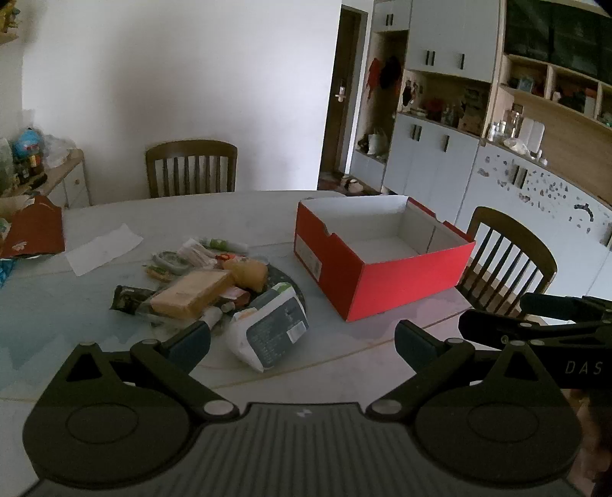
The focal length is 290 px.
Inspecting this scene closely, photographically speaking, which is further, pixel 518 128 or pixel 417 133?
pixel 417 133

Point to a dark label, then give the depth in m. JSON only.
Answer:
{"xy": [268, 329], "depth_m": 0.344}

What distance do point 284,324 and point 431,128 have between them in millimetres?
2416

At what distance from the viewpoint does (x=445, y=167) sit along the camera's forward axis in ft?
6.881

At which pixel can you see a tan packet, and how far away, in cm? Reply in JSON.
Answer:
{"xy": [191, 293], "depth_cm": 38.1}

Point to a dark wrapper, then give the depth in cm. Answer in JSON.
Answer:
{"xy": [128, 300], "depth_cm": 36.5}

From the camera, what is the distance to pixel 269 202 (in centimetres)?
76.1

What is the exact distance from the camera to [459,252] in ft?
1.488

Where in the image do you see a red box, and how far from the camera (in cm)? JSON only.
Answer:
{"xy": [383, 264], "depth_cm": 37.3}

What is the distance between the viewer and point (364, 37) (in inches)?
96.94

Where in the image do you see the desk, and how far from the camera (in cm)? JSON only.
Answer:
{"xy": [383, 367], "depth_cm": 35.6}

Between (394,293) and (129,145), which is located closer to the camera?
(394,293)

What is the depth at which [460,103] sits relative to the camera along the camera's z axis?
207.6cm

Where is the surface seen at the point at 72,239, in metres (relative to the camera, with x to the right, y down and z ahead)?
(-0.534, -0.036, 0.502)

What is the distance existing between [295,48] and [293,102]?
30.1 centimetres

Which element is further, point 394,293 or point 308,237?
point 308,237

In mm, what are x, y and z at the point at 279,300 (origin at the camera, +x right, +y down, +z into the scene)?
(-31, 58, 367)

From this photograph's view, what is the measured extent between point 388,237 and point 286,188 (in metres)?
1.049

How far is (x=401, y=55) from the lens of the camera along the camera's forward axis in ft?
8.125

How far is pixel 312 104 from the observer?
1.384 m

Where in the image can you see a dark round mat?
(279, 275)

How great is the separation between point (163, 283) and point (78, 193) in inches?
38.69

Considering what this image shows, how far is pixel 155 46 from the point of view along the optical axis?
0.905 metres
